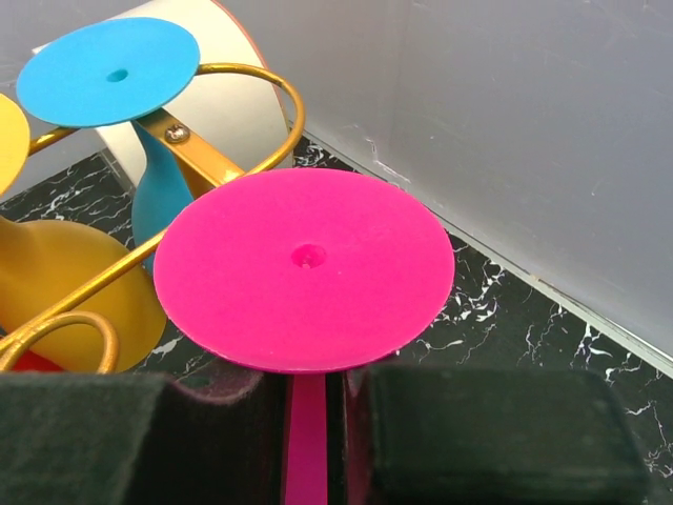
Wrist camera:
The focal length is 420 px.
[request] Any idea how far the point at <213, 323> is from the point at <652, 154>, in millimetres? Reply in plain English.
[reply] In the real scene, the point at <213, 323> and the point at <652, 154> are separated by 409 mm, point to point.
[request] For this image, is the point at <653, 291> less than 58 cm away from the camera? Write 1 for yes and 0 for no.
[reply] 1
